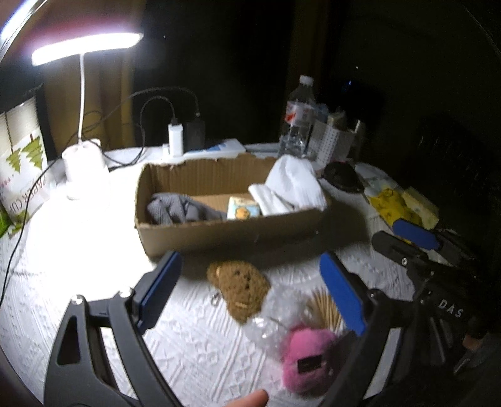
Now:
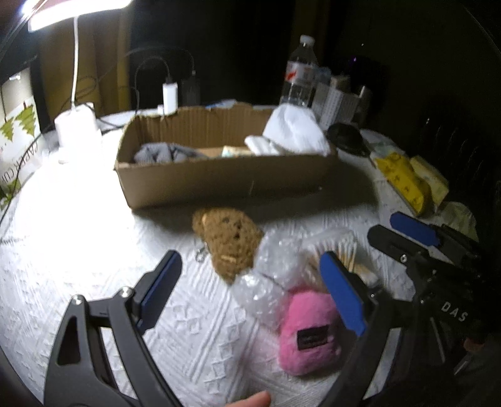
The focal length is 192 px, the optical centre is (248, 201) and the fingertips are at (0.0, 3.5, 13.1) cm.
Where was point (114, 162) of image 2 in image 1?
[134, 220]
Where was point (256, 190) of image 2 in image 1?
[261, 238]
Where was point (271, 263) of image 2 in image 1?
[276, 309]
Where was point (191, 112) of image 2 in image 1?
[198, 162]
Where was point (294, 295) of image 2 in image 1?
[294, 333]
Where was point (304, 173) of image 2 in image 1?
[302, 224]
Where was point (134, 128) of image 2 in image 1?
[145, 178]
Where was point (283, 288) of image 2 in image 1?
[286, 328]
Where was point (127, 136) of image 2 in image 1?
[141, 188]
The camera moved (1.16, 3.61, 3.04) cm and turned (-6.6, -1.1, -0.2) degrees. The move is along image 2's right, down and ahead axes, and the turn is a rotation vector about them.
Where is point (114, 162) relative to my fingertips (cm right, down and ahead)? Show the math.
In image 1: (134, 220)
Lens distortion: too large to triangulate
Estimated depth: about 14.9 cm
Right of the camera: about -12.9 cm
Down from the camera: about -3.8 cm
Offset = (right, down, depth) - fingertips = (-12.9, -3.8, 14.9) - (0.0, 3.5, 13.1) = (-12.9, -7.3, 1.8) cm
Between the fingers? no
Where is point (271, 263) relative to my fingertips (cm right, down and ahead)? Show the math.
In image 1: (276, 309)
Lens distortion: too large to triangulate
Estimated depth: about 13.7 cm
Right of the camera: about 1.7 cm
Down from the camera: about 4.6 cm
Offset = (right, down, depth) - fingertips = (1.7, 4.6, 13.7) - (0.0, 3.5, 13.1) = (1.7, 1.1, 0.6) cm
Between the fingers? maybe
